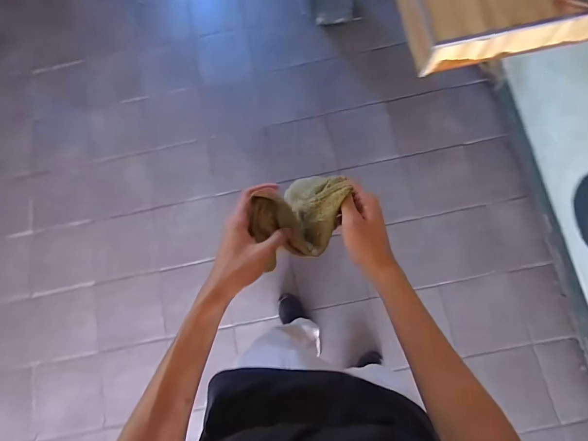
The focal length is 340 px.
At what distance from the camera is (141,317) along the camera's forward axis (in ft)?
4.846

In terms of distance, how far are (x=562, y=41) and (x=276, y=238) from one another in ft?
3.094

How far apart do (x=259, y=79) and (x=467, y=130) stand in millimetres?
987

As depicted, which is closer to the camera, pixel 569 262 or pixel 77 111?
pixel 569 262

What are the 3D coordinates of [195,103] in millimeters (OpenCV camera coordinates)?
(-488, -582, 1672)

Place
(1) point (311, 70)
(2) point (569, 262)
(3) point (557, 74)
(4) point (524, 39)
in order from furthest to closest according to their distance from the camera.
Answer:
(1) point (311, 70)
(2) point (569, 262)
(3) point (557, 74)
(4) point (524, 39)

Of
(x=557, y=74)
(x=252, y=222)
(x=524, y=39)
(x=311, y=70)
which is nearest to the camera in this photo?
(x=252, y=222)

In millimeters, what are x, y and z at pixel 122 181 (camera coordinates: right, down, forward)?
(-794, -178, 1558)

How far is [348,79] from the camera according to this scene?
61.03 inches

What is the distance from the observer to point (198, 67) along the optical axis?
1.694 meters

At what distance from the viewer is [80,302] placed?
146.0 cm

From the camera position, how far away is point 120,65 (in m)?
1.684

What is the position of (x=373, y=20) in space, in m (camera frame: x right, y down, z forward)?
(0.359, -0.901, 1.516)

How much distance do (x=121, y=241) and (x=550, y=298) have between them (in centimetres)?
181.6

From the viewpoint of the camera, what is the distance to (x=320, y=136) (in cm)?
157.6

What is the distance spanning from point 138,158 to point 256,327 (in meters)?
0.942

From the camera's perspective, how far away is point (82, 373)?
1.429 meters

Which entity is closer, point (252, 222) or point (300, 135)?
point (252, 222)

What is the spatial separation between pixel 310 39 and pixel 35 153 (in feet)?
4.761

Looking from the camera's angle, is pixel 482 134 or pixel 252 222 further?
pixel 482 134

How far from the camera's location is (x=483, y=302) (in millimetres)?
1401

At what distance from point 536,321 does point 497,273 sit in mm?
228

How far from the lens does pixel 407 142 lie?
4.917 ft
